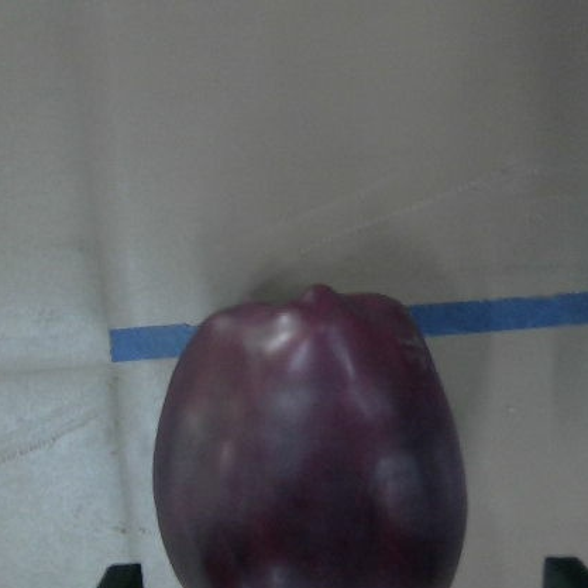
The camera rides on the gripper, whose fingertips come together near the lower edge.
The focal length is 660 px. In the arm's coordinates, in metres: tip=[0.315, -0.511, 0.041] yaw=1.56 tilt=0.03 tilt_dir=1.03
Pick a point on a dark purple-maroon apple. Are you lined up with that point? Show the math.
Dark purple-maroon apple: at (310, 487)
Where the gripper would land: (338, 574)
Gap right in the image: about -0.007 m
Gap up in the image: about 0.026 m
Image right, in the arm's axes = (cos(yaw), sin(yaw)) = (cos(1.56), sin(1.56)) = (0.011, 1.000)
Image up, in the arm's axes = (-sin(yaw), cos(yaw)) = (-1.000, 0.011)
Move = gap right * image right + gap up * image up = -0.007 * (0.011, 1.000) + 0.026 * (-1.000, 0.011) = (-0.026, -0.007) m
New position = tip + move = (0.315, -0.511) + (-0.026, -0.007) = (0.289, -0.518) m
Length of the move = sqrt((-0.026)^2 + (-0.007)^2) = 0.027 m
Lined up (within 0.02 m)? 0.027 >= 0.02, so no
